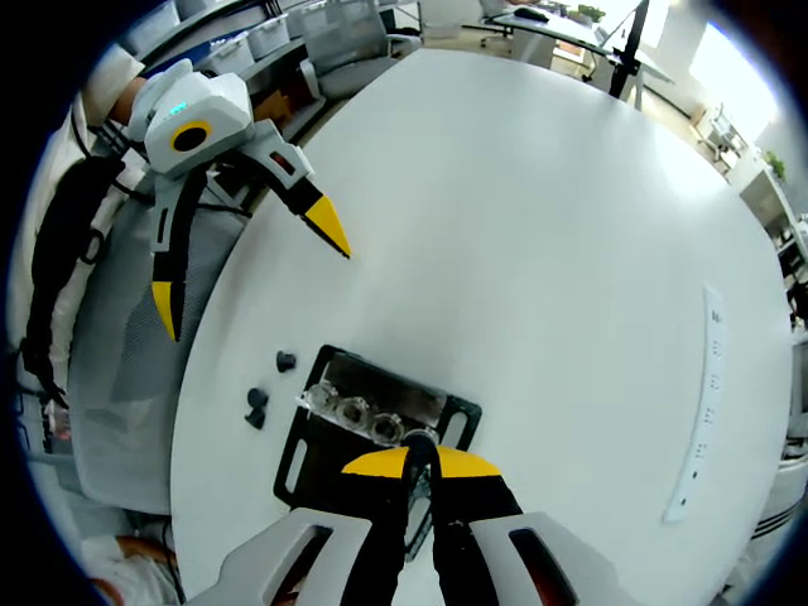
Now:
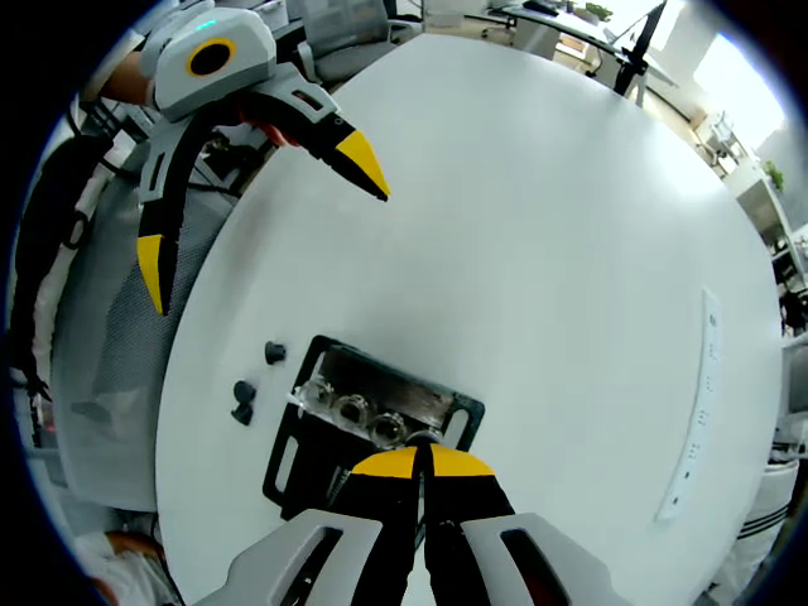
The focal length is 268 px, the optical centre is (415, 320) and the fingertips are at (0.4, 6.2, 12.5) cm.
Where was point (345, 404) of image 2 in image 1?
[347, 406]
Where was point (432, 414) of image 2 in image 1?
[428, 415]
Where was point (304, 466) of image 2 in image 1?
[312, 467]
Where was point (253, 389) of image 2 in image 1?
[266, 395]
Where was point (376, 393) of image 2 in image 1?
[377, 395]
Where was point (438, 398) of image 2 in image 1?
[433, 399]
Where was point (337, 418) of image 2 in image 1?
[340, 419]
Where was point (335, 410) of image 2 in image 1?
[338, 412]
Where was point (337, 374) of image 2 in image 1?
[342, 379]
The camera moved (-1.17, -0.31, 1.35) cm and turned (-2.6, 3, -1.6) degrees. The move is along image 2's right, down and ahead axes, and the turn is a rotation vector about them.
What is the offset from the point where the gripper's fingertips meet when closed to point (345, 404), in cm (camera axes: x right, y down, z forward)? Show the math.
Same point in image 1: (347, 406)
Lens distortion: small
With the camera's turn undone = (347, 406) rotated by (2.6, -3, 1.6) degrees = (331, 392)
Shift in x = 331 - 345 = -14 px
Pixels from centre = 331 - 415 = -84 px
Depth = (focal length * move right - pixels from centre * move ahead) / shift = (268 * (-1.17) - (-84) * 1.35) / (-14) = (-313.56 - (-113.4)) / (-14) = -200.16 / (-14) = 14.3 cm
Right of the camera: about -4.0 cm
Down from the camera: about 4.8 cm
From the fingertips = (right, down, depth) - fingertips = (-4.0, 4.8, 14.3) - (0.4, 6.2, 12.5) = (-4.4, -1.4, 1.8) cm
Would the fingertips close on that exact spot? no
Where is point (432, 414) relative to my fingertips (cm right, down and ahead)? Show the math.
Same point in image 1: (428, 415)
Lens distortion: small
With the camera's turn undone = (428, 415) rotated by (2.6, -3, 1.6) degrees = (411, 402)
Shift in x = 411 - 432 = -21 px
Pixels from centre = 411 - 415 = -4 px
Depth = (focal length * move right - pixels from centre * move ahead) / shift = (268 * (-1.17) - (-4) * 1.35) / (-21) = (-313.56 - (-5.4)) / (-21) = -308.16 / (-21) = 14.7 cm
Right of the camera: about 1.0 cm
Down from the camera: about 5.4 cm
From the fingertips = (right, down, depth) - fingertips = (1.0, 5.4, 14.7) - (0.4, 6.2, 12.5) = (0.6, -0.8, 2.2) cm
Would the fingertips close on that exact spot? no
